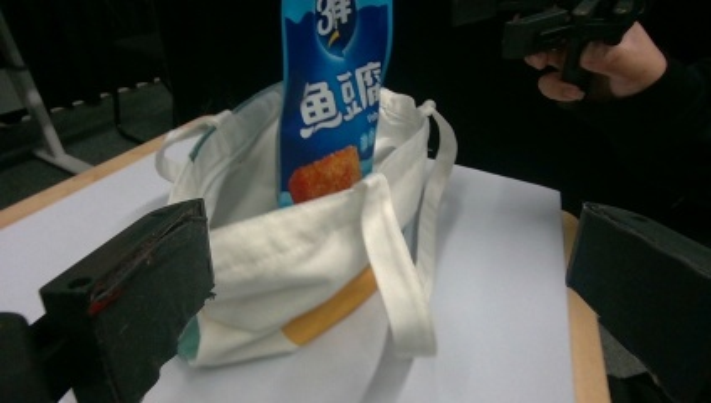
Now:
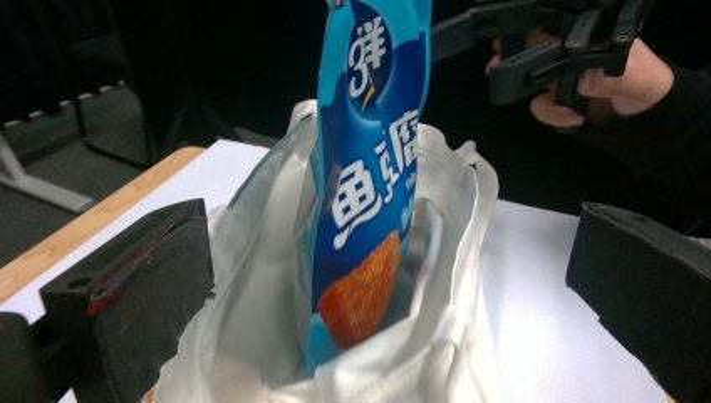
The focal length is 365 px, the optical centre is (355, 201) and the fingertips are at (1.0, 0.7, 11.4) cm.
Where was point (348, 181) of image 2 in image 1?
[314, 94]
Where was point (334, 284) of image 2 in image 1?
[300, 169]
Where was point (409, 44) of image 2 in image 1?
[371, 9]
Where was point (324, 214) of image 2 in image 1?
[292, 109]
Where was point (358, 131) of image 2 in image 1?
[323, 60]
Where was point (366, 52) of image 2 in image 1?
[335, 8]
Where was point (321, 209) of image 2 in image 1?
[288, 104]
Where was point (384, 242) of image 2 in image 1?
[344, 150]
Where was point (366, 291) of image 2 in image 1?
[327, 187]
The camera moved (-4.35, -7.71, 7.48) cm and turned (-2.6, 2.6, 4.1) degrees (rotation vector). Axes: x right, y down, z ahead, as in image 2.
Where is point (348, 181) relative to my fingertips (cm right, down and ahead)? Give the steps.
Match in image 1: (314, 94)
Lens distortion: small
With the camera's turn undone = (314, 94) rotated by (2.6, -2.6, -4.1) degrees = (288, 79)
Shift in y = 79 - 181 = -102 px
Pixels from centre = 79 - 201 = -122 px
Depth = (focal length * move down - pixels from centre * move ahead) / shift = (365 * (-7.71) - (-122) * 7.48) / (-102) = (-2814.15 - (-912.56)) / (-102) = -1901.59 / (-102) = 18.6 cm
Right of the camera = (x - centre x) * depth / focal length = (348 - 355) * 18.6 / 365 = -0.4 cm
Down from the camera = (y - centre y) * depth / focal length = (181 - 201) * 18.6 / 365 = -1.0 cm
Offset = (right, down, depth) - fingertips = (-0.4, -1.0, 18.6) - (1.0, 0.7, 11.4) = (-1.4, -1.7, 7.2) cm
Between the fingers? no
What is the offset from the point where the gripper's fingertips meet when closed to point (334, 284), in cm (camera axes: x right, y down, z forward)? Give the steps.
Match in image 1: (300, 169)
Lens distortion: small
With the camera's turn undone = (300, 169) rotated by (2.6, -2.6, -4.1) degrees = (280, 157)
Shift in y = 157 - 284 = -127 px
Pixels from centre = 157 - 201 = -44 px
Depth = (focal length * move down - pixels from centre * move ahead) / shift = (365 * (-7.71) - (-44) * 7.48) / (-127) = (-2814.15 - (-329.12)) / (-127) = -2485.03 / (-127) = 19.6 cm
Right of the camera = (x - centre x) * depth / focal length = (334 - 355) * 19.6 / 365 = -1.1 cm
Down from the camera = (y - centre y) * depth / focal length = (284 - 201) * 19.6 / 365 = 4.5 cm
Offset = (right, down, depth) - fingertips = (-1.1, 4.5, 19.6) - (1.0, 0.7, 11.4) = (-2.1, 3.8, 8.2) cm
Between the fingers? no
